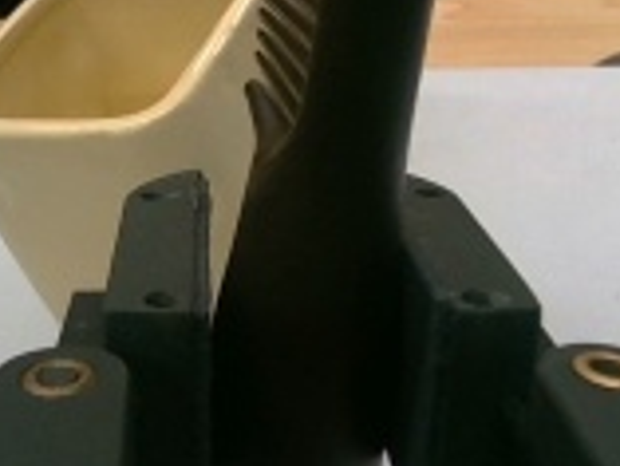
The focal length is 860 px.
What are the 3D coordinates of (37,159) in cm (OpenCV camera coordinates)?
(-6.9, -1.8, 21.2)

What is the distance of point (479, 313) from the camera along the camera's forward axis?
7.8cm

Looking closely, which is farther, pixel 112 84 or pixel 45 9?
pixel 112 84

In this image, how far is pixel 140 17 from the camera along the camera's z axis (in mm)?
272

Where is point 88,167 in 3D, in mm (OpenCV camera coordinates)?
(-55, -16, 209)

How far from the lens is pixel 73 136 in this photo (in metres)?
0.20

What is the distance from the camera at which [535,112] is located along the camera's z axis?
35.0 cm

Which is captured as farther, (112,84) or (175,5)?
(112,84)

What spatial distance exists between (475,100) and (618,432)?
0.31 metres

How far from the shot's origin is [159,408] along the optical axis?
3.11 inches

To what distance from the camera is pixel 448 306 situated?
0.08 meters

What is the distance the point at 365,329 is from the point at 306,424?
0.01m

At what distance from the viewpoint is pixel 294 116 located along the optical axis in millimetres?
85

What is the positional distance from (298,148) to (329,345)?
20mm

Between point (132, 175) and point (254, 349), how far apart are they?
12.9 centimetres

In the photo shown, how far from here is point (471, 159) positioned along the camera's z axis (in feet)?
1.11

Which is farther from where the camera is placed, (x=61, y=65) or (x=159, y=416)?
(x=61, y=65)

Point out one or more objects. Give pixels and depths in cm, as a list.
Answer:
- comb (337, 148): 8.3 cm
